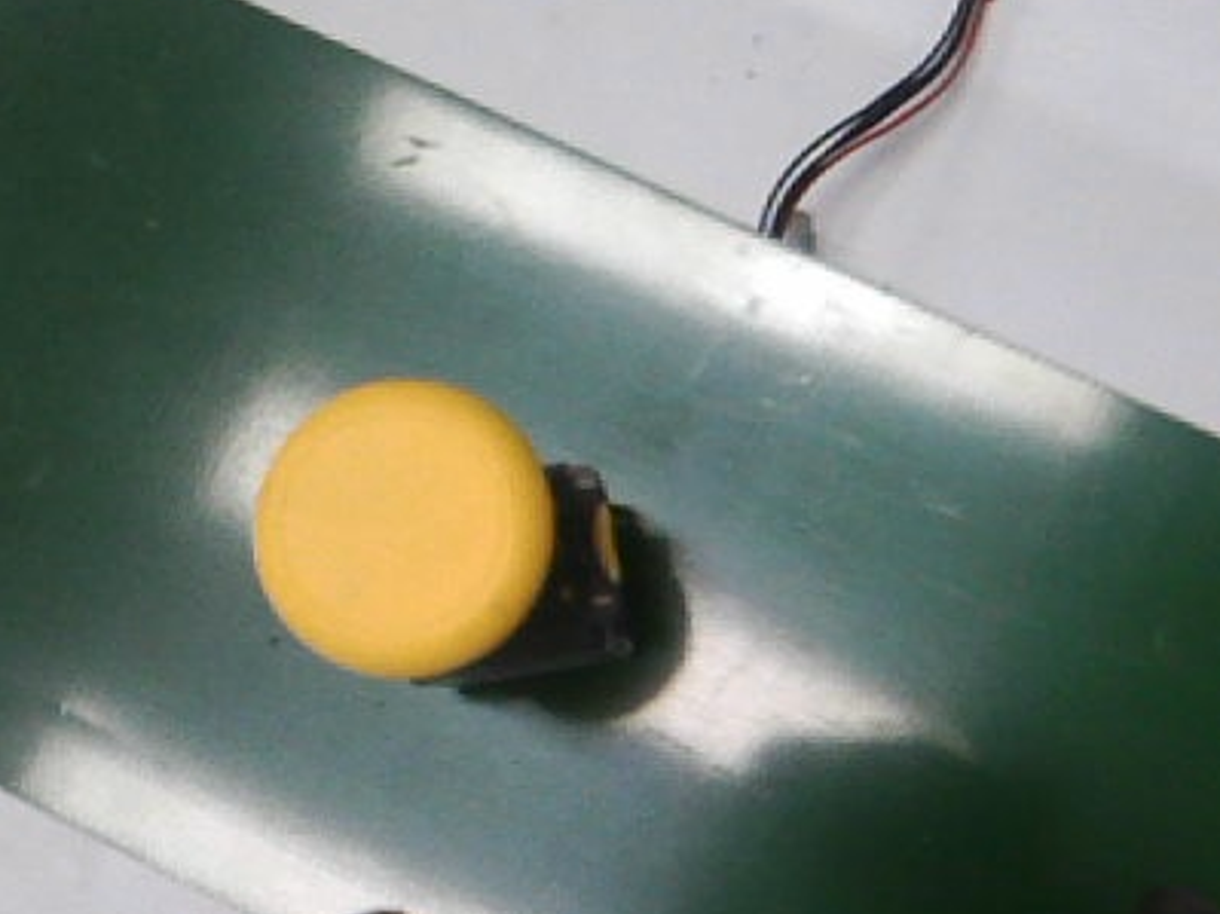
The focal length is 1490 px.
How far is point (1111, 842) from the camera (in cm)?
24.6
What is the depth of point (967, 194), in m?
0.328
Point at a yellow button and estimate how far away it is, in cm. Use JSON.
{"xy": [405, 502], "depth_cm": 18.2}
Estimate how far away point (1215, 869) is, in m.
0.244
